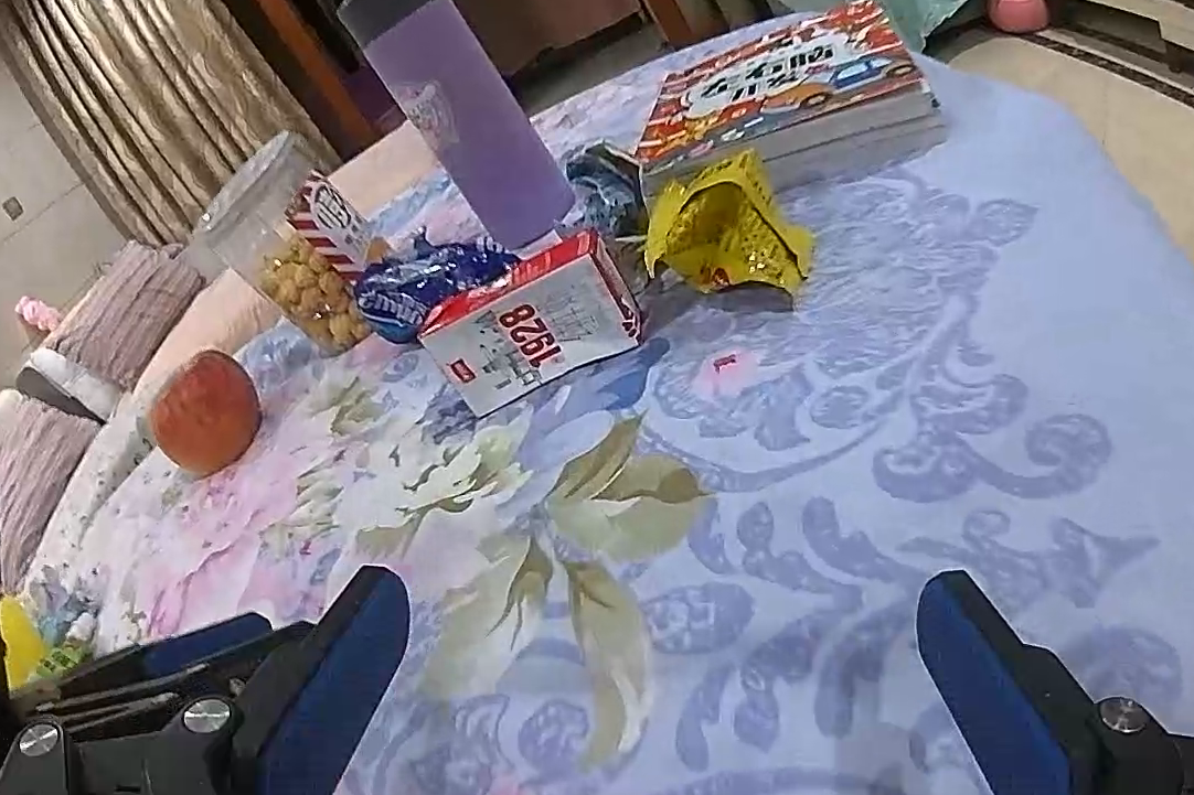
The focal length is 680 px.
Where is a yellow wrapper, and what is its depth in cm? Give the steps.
Position in the image: (720, 227)
Opposite edges: (649, 218), (789, 223)
Apparent span = sqrt((789 - 649)**2 + (223 - 218)**2) = 140 px
Physical span ~ 5.5 cm
Distance from the camera = focal length * physical span / apparent span = 680 * 5.5 / 140 = 26.7 cm
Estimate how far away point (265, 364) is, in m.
0.526
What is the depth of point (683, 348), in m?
0.254
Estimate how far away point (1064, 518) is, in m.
0.132
